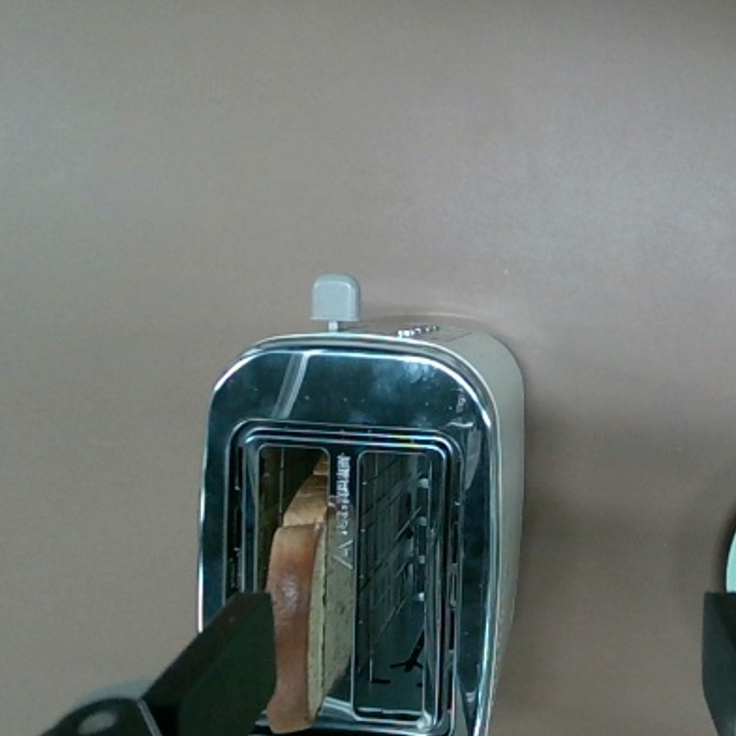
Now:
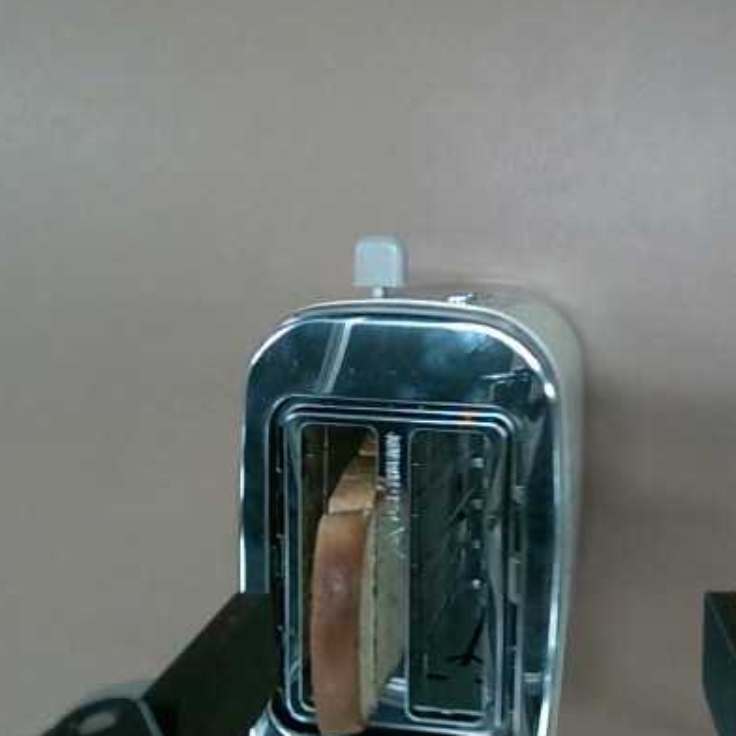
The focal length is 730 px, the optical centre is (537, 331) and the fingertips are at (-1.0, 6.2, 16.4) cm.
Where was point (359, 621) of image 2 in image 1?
[308, 625]
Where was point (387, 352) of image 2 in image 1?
[340, 381]
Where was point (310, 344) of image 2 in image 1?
[270, 373]
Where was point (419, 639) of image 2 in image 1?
[365, 645]
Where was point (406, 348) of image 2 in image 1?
[357, 377]
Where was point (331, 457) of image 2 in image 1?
[286, 476]
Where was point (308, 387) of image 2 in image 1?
[267, 412]
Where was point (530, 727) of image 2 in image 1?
[467, 727]
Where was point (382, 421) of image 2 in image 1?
[333, 443]
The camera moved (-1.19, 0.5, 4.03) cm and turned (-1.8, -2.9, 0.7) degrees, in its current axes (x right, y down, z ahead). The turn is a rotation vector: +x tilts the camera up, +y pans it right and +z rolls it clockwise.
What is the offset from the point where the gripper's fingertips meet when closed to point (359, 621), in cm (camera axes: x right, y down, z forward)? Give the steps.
In image 1: (308, 625)
Lens distortion: small
Corrected for the turn = (308, 625) rotated by (1.8, 2.9, -0.7) degrees = (354, 597)
Shift in y = 597 - 621 = -24 px
Pixels from centre = 597 - 331 = 266 px
Depth = (focal length * move down - pixels from centre * move ahead) / shift = (730 * 0.5 - 266 * 4.03) / (-24) = (365 - 1071.98) / (-24) = -706.98 / (-24) = 29.5 cm
Right of the camera = (x - centre x) * depth / focal length = (359 - 537) * 29.5 / 730 = -7.2 cm
Down from the camera = (y - centre y) * depth / focal length = (621 - 331) * 29.5 / 730 = 11.7 cm
From the fingertips = (right, down, depth) - fingertips = (-7.2, 11.7, 29.5) - (-1.0, 6.2, 16.4) = (-6.2, 5.5, 13.1) cm
Is that point where the fingertips would close? no
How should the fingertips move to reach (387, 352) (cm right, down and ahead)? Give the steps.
In image 1: (340, 381)
Lens distortion: small
Corrected for the turn = (340, 381) rotated by (1.8, 2.9, -0.7) degrees = (380, 360)
Shift in y = 360 - 352 = 8 px, too small to triangulate
Depth by eye ~ 32.3 cm
Right of the camera = (x - centre x) * depth / focal length = (387 - 537) * 32.3 / 730 = -6.6 cm
Down from the camera = (y - centre y) * depth / focal length = (352 - 331) * 32.3 / 730 = 0.9 cm
From the fingertips = (right, down, depth) - fingertips = (-6.6, 0.9, 32.3) - (-1.0, 6.2, 16.4) = (-5.6, -5.3, 15.9) cm
Is that point where the fingertips would close? no
